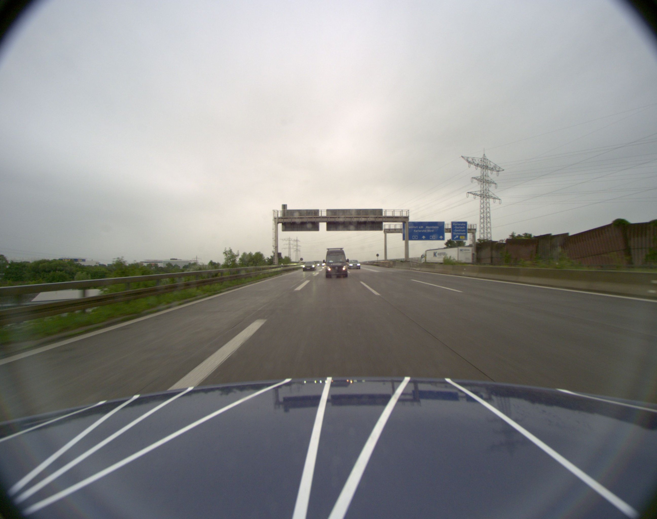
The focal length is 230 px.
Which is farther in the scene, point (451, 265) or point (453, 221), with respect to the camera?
point (453, 221)

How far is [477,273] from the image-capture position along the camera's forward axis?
1643 cm

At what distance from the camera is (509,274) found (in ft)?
44.1

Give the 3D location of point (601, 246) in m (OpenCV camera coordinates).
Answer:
(31.69, -1.85, 26.88)

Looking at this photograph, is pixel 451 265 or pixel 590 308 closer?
pixel 590 308

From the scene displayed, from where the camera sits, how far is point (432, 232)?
49.4 meters

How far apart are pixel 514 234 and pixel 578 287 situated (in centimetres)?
4845

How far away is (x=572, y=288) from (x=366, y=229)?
1112 inches

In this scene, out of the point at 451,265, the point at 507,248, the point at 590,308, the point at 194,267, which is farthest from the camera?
the point at 194,267

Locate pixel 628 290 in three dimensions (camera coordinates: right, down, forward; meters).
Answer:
(10.41, 0.99, 8.02)

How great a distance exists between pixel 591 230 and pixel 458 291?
3150 centimetres

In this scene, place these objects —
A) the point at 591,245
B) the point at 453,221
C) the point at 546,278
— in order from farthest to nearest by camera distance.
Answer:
the point at 453,221
the point at 591,245
the point at 546,278

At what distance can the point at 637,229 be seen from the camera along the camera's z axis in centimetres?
2395

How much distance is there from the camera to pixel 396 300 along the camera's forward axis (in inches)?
352

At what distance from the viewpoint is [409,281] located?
15.9 metres

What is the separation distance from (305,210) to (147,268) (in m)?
22.0

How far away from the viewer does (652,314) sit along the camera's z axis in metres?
5.94

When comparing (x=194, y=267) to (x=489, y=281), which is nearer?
(x=489, y=281)

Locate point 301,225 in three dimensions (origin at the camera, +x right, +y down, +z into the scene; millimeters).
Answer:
(-4556, -5829, 36929)

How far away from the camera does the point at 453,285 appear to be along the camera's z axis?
41.7 feet

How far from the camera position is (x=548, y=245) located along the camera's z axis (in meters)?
33.8

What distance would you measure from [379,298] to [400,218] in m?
29.8

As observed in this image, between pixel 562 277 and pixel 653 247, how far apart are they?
24802 millimetres
